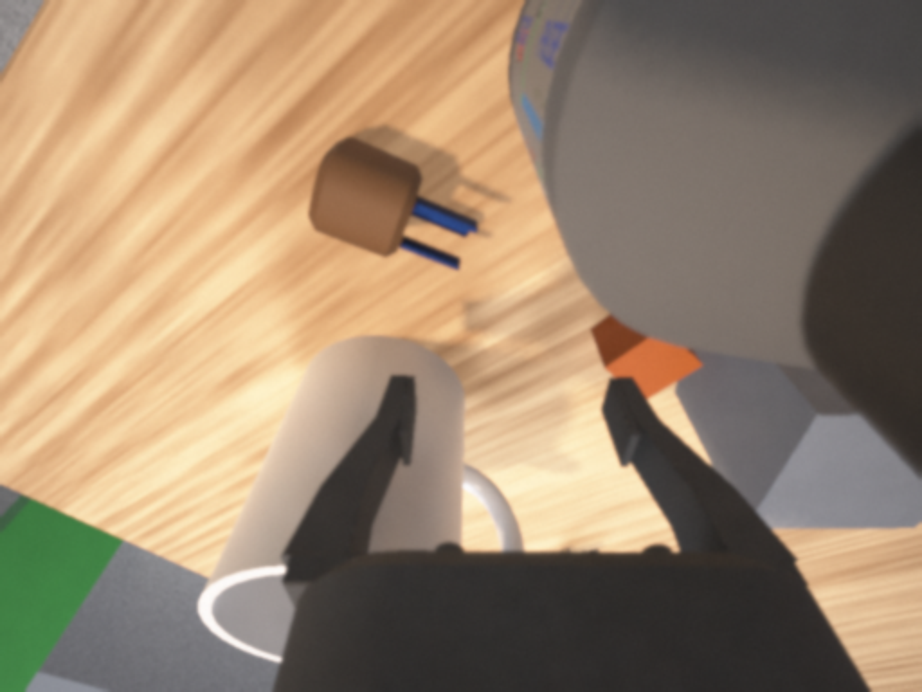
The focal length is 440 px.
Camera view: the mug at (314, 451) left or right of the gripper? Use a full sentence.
For alignment with the mug at (314, 451), the direction of travel is left.
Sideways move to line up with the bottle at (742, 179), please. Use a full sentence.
Measured left/right from the fingertips, the bottle at (742, 179) sits 0.007 metres right.
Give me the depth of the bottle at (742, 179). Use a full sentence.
The distance between the camera and the bottle at (742, 179) comes out to 0.034 metres.
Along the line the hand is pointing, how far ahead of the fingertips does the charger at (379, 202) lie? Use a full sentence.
Along the tool axis, the charger at (379, 202) sits beyond the tool tip by 0.014 metres.
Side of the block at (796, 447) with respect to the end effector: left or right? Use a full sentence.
To center on the block at (796, 447), the arm must translate right.
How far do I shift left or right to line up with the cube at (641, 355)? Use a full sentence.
Measured sideways from the fingers, the position of the cube at (641, 355) is 0.046 metres right.
